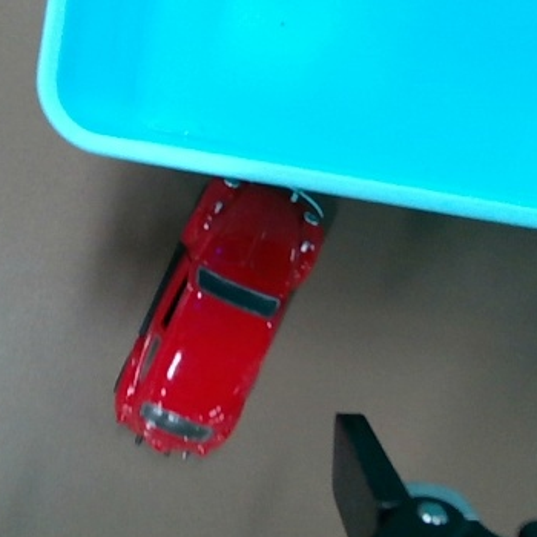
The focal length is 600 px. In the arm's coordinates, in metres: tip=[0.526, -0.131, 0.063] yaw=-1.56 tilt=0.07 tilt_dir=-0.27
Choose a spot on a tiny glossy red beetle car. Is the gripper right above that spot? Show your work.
Tiny glossy red beetle car: pixel (224, 333)
Where the gripper would land: (169, 379)
Gap right in the image ≈ 0.019 m
Gap up in the image ≈ 0.016 m
Image right, in the arm's axes = (cos(yaw), sin(yaw)) = (cos(-1.56), sin(-1.56)) = (0.011, -1.000)
Image up, in the arm's axes = (-sin(yaw), cos(yaw)) = (1.000, 0.011)
Move = gap right · image right + gap up · image up = 0.019 · (0.011, -1.000) + 0.016 · (1.000, 0.011) = (0.016, -0.019) m
Goal = tip + move = (0.526, -0.131) + (0.016, -0.019) = (0.542, -0.150) m
Length of the move = √(0.016² + (-0.019)²) = 0.025 m
Lined up (within 0.02 m)? 0.025 ≥ 0.02, so no
